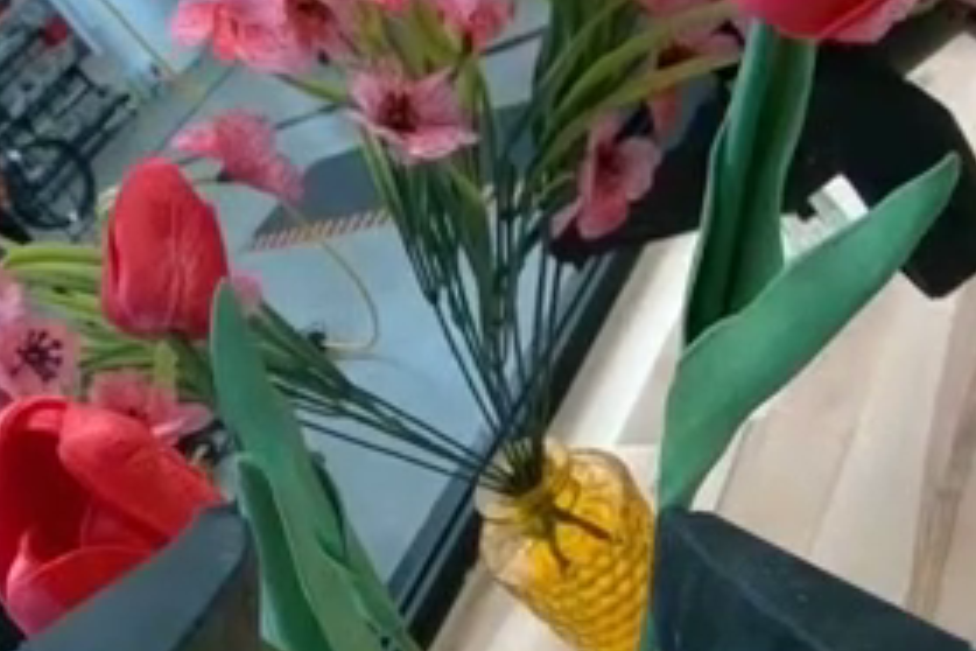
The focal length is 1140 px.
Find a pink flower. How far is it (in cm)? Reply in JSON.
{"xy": [411, 113], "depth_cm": 27.9}
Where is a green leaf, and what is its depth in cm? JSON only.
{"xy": [760, 344], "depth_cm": 18.5}
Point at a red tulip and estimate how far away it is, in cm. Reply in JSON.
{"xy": [92, 491], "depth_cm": 13.4}
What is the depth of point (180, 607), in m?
0.082
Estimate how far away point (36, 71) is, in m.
5.430
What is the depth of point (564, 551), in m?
0.458
